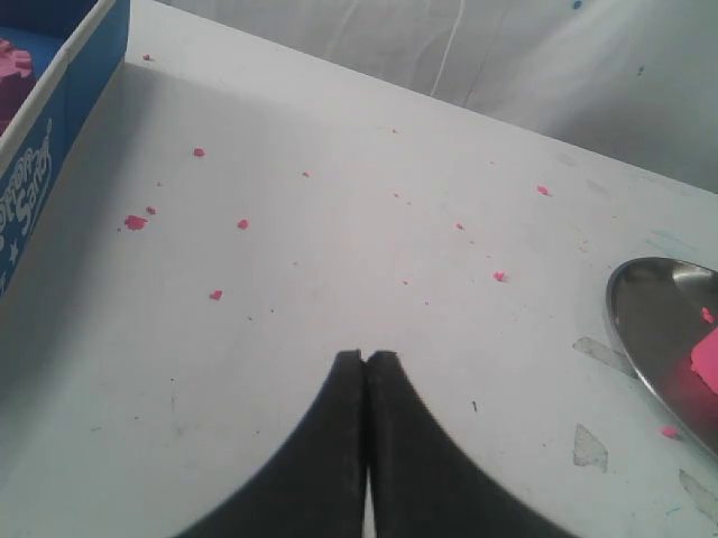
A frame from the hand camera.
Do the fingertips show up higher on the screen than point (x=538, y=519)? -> Yes.
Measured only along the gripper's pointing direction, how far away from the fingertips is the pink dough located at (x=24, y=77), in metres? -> 0.308 m.
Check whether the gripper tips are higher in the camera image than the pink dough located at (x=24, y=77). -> No.
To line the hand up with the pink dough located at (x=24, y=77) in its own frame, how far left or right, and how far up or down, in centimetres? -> 23.7 cm to the left; 4.4 cm up.
